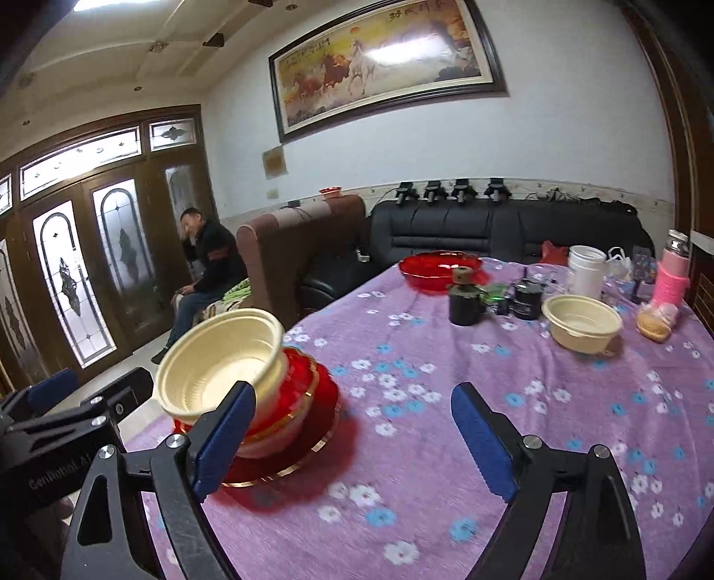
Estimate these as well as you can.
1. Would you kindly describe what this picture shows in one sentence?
Two black gripper arms with blue pads reach over a table with a purple floral cloth holding bowls, plates and containers, while a man sits near glass-paneled doors and a black sofa stands along the wall under a framed picture of horses.
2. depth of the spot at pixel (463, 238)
1.42 metres
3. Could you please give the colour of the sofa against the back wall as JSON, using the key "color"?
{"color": "black"}
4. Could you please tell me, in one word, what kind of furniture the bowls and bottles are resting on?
Table
